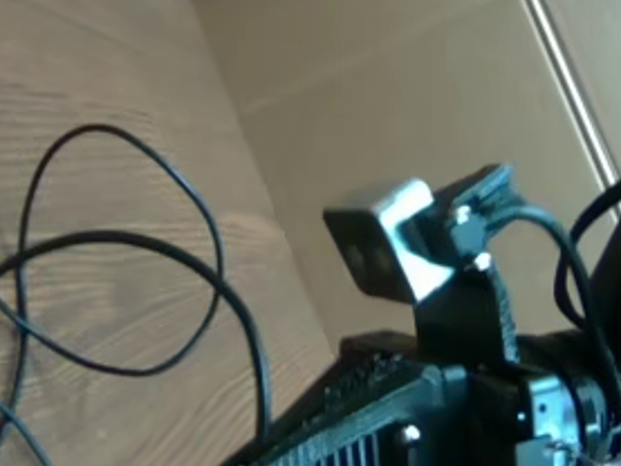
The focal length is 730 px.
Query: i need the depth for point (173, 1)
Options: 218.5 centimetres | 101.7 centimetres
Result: 101.7 centimetres
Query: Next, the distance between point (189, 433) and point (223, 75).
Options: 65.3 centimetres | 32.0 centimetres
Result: 65.3 centimetres
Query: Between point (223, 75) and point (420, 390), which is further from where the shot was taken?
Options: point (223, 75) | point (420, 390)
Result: point (223, 75)
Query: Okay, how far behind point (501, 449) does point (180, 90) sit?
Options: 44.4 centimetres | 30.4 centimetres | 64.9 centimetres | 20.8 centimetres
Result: 64.9 centimetres
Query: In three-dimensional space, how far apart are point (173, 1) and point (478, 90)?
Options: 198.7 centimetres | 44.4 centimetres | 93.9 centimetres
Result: 44.4 centimetres
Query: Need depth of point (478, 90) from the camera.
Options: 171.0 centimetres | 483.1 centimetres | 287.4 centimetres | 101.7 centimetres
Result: 101.7 centimetres
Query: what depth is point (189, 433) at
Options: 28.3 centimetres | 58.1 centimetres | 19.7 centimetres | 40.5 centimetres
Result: 58.1 centimetres
